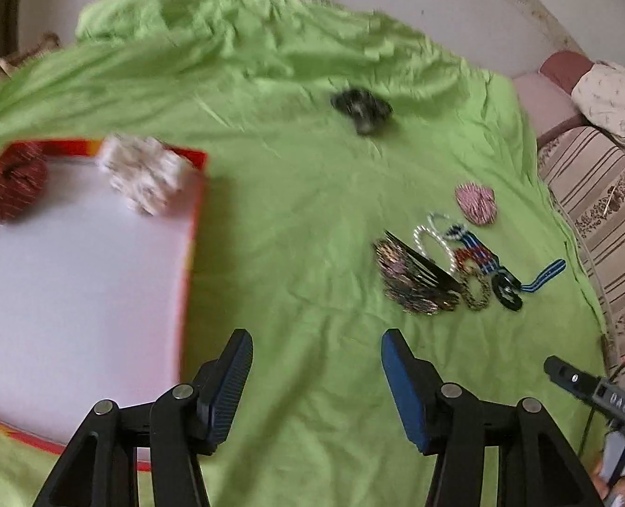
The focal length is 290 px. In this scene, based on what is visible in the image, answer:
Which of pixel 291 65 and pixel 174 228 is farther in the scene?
pixel 291 65

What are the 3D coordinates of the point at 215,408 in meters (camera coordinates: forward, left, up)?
(0.069, 0.028, -0.044)

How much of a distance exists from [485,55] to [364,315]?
94.9 cm

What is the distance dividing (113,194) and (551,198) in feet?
2.775

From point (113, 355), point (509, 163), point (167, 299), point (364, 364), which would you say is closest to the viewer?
point (113, 355)

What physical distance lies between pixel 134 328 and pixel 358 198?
0.258 m

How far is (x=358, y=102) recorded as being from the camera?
392mm

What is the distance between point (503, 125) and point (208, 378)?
0.670m

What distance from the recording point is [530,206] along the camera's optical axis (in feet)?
1.522

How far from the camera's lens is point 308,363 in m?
0.191

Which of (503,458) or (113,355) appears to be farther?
(113,355)

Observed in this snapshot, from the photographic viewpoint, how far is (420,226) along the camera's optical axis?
0.333 metres

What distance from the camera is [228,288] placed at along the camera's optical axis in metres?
0.206

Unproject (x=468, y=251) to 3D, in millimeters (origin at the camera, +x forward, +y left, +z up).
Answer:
(334, -203, 3)

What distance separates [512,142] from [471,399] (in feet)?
2.105

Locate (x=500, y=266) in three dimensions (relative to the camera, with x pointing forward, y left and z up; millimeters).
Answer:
(344, -267, -17)

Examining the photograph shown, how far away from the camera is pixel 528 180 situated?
534 millimetres

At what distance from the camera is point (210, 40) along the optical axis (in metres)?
0.381

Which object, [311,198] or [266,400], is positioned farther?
[311,198]

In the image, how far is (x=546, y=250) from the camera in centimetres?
41.3

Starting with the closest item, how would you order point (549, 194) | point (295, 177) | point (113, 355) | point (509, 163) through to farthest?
point (113, 355) → point (295, 177) → point (509, 163) → point (549, 194)

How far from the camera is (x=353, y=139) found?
39.7 cm

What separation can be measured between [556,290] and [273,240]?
1.564ft
